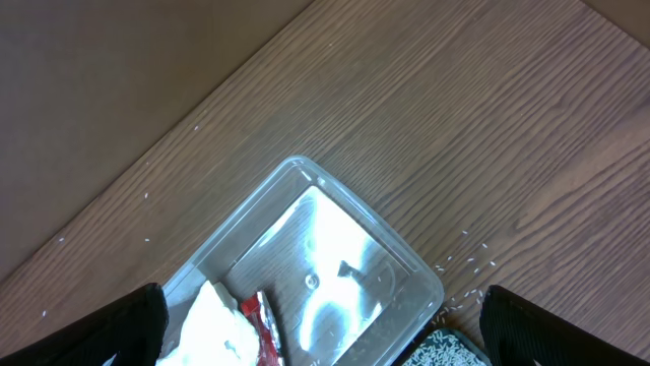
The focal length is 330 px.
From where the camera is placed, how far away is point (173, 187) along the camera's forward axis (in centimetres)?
42.2

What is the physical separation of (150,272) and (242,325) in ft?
0.496

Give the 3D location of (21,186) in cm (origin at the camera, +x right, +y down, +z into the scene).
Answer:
(-31.1, 0.5, 33.7)

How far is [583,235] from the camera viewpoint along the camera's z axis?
0.348m

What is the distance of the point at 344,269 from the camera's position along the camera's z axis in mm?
376

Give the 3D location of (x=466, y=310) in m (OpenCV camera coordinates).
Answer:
(0.155, 0.138, 0.351)

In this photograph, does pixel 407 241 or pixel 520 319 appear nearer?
pixel 520 319

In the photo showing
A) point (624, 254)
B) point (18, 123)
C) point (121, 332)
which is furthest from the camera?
point (624, 254)

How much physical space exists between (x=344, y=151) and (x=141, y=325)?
1.089 ft

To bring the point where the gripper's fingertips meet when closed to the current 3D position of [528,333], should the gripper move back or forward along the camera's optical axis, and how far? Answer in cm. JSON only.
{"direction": "back", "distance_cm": 2.2}

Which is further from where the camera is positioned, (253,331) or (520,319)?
(253,331)

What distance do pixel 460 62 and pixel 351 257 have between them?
0.878 ft

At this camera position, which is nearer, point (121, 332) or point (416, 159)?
point (121, 332)

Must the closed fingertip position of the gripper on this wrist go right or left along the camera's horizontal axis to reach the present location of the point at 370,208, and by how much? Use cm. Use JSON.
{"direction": "right", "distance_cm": 5.6}

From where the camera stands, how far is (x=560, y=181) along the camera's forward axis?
0.360 m

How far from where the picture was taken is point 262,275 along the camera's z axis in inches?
15.28

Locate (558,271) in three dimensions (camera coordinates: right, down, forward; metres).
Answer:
(0.250, 0.095, 0.345)

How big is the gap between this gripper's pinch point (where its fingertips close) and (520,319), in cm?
5.0

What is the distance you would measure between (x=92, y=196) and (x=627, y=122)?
645 millimetres

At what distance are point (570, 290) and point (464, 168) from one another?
0.165m

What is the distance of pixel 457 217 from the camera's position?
368 millimetres

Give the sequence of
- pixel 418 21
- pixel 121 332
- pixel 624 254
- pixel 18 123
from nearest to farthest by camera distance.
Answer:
pixel 121 332
pixel 18 123
pixel 624 254
pixel 418 21

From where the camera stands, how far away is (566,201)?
1.165ft

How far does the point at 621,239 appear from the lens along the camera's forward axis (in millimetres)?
342

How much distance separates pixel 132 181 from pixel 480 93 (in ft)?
1.483

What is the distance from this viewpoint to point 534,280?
0.347 meters

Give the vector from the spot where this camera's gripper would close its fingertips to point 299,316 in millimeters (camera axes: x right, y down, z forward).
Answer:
(-26, 119, 280)
